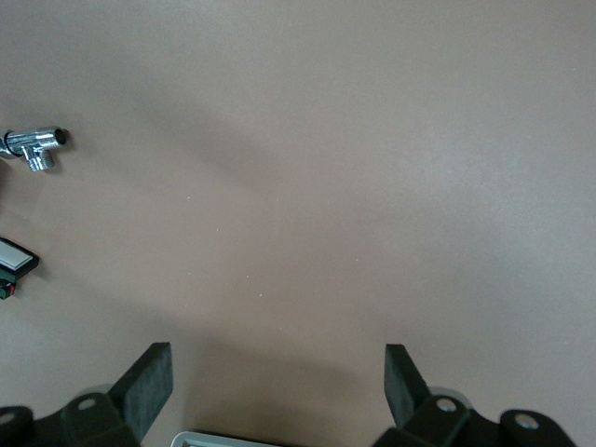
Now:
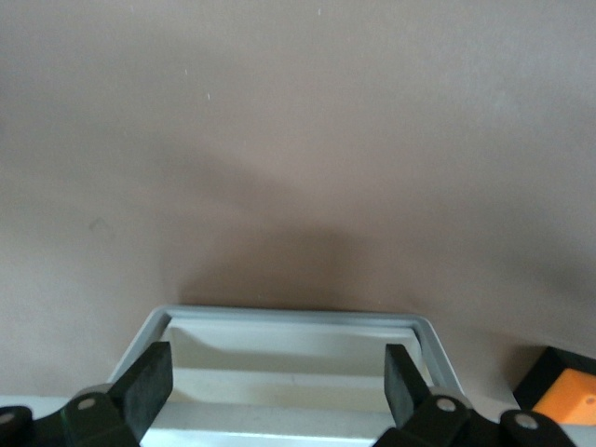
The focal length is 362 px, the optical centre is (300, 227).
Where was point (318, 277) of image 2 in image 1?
[314, 426]
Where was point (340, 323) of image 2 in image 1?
out of view
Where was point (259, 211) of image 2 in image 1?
[279, 375]
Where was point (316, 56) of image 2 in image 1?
[347, 286]
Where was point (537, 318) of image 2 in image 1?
out of view
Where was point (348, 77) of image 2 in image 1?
[367, 303]
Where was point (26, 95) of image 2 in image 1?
[113, 268]
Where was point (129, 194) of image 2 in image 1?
[177, 347]
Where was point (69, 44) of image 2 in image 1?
[160, 243]
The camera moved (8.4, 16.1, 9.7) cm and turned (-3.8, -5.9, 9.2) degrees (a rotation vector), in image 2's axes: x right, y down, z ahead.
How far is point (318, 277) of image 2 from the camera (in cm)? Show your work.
Same point in image 1: (314, 426)
Lens distortion: small
With the camera's turn undone = (314, 426) rotated by (3.8, 5.9, -9.2) degrees = (380, 391)
Disparity in y = 391 - 277 = 114 px
Pixels from centre = 391 - 227 = 164 px
Depth = (focal length * move down - pixels from centre * move ahead) / disparity = (362 * 16.1 - 164 * 9.7) / 114 = (5828.2 - 1590.8) / 114 = 4237.4 / 114 = 37.2 cm
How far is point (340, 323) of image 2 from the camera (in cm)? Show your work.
Same point in image 1: out of view, so can't triangulate
Depth ≈ 36.7 cm
